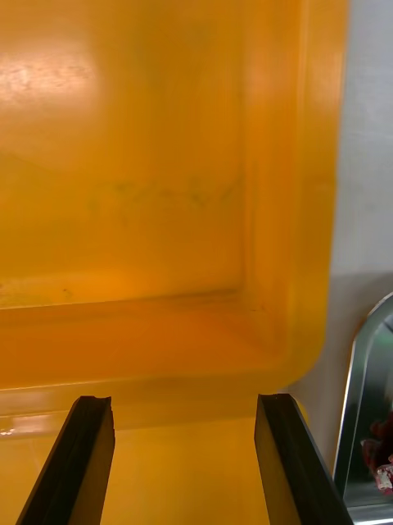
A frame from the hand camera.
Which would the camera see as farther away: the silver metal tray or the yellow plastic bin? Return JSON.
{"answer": "silver metal tray"}
